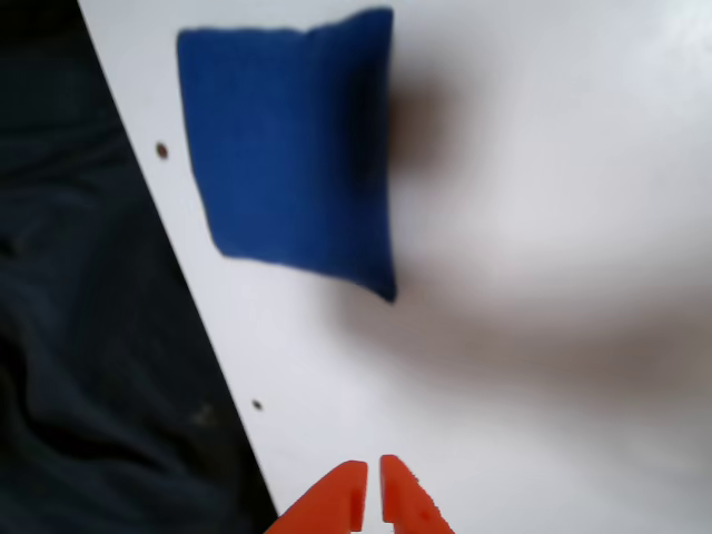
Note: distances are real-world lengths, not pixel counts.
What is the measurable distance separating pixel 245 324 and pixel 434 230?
140 millimetres

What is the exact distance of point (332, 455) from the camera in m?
0.273

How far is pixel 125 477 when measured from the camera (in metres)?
0.407

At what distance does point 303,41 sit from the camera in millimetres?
157

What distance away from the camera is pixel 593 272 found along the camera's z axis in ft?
0.511

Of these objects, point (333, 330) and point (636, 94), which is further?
point (333, 330)

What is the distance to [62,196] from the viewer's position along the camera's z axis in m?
0.286

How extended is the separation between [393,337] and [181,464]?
345 mm

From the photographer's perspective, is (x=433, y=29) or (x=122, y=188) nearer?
(x=433, y=29)

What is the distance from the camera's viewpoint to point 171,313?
0.363 m

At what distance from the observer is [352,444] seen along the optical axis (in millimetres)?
260

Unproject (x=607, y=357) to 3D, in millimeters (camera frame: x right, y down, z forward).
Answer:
(110, 37, 168)

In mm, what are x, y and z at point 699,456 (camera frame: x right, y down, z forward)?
(156, 83, 171)

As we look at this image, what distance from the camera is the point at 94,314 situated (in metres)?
0.335

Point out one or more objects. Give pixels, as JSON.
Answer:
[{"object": "blue bag", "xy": [295, 145]}]

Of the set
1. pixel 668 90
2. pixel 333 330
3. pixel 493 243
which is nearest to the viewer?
pixel 668 90

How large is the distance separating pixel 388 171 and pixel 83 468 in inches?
17.51

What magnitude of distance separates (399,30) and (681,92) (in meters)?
0.097
